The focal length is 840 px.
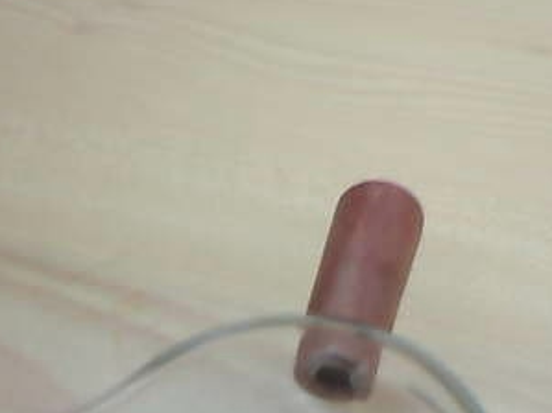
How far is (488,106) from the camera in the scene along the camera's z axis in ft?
0.882

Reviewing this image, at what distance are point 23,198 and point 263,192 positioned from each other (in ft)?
0.216

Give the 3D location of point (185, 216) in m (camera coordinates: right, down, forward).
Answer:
(-0.024, 0.003, 0.237)

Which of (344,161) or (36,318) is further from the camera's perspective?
(344,161)

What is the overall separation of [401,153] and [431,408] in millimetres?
93

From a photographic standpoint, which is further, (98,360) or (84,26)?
(84,26)

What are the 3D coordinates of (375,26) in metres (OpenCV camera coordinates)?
(0.037, -0.067, 0.312)

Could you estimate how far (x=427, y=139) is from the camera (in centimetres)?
25.7

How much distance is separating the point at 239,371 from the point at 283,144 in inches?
3.42

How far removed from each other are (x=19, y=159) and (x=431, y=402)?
14.6 cm

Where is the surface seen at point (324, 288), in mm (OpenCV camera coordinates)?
(9, 15, 153)

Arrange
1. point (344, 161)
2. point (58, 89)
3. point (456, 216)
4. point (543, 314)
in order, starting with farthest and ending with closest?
point (58, 89)
point (344, 161)
point (456, 216)
point (543, 314)

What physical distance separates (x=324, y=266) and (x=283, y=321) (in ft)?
0.138

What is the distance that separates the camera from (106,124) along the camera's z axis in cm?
27.3

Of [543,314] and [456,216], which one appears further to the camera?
[456,216]

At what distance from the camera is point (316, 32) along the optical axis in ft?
1.019

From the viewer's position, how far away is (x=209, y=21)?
0.320 metres

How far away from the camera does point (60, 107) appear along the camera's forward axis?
28.2 centimetres

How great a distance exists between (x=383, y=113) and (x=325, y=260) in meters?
0.120

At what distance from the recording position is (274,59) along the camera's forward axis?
0.298 meters

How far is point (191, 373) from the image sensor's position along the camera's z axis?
0.642ft

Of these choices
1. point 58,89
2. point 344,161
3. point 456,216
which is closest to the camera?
point 456,216

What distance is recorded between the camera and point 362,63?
29.3cm
